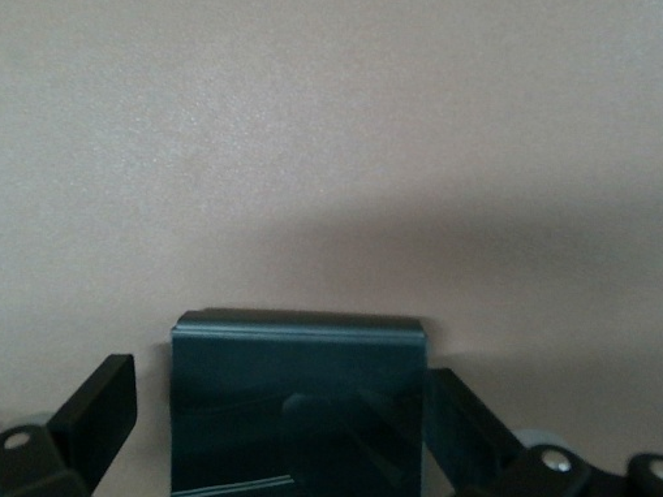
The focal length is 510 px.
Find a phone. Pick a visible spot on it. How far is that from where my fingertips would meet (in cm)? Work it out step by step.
Where the fingertips would meet: pixel (287, 370), depth ≈ 16.4 cm
Phone: pixel (295, 405), depth ≈ 14.1 cm
Forward = object depth − fingertip depth = 14.1 − 16.4 = -2.3 cm
Right of the fingertips ≈ 0.3 cm
Down from the fingertips ≈ 0.2 cm
Total distance = √(forward² + right² + down²) = √((-2.3)² + 0.3² + 0.2²) = 2.3 cm
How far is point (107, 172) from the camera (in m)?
0.161
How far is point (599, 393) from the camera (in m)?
0.148
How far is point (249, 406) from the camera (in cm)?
14.2
